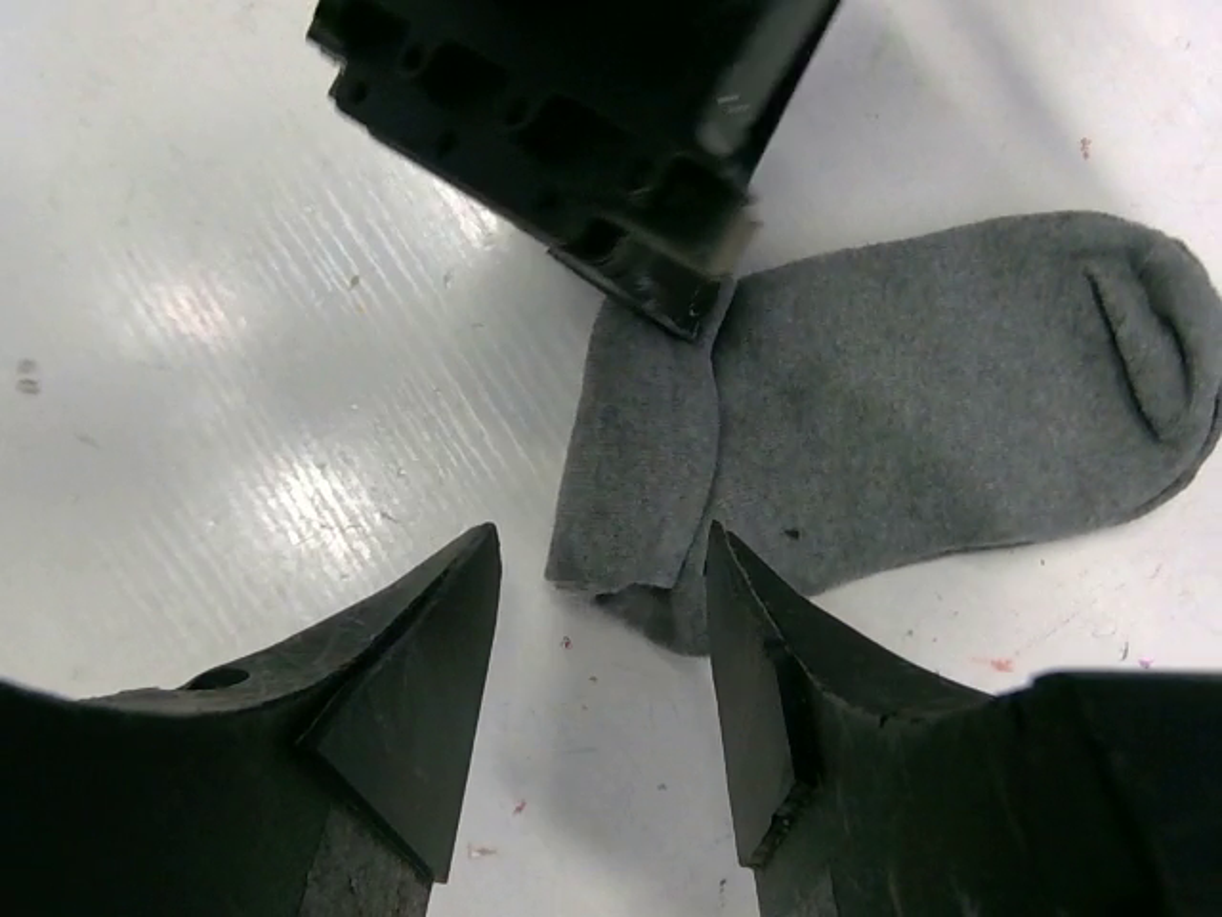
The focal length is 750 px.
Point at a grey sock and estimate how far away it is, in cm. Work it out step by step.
Position in the image: (995, 383)
Edges: (840, 253), (912, 560)
Apparent size = √((912 − 840)² + (560 − 253)²) = 315 px
True size ≈ 8.5 cm
Distance from the camera = focal length × true size ÷ apparent size = 750 × 8.5 ÷ 315 = 20.2 cm
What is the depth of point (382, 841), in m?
0.08
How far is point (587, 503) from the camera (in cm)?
17.8
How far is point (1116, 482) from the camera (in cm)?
20.1
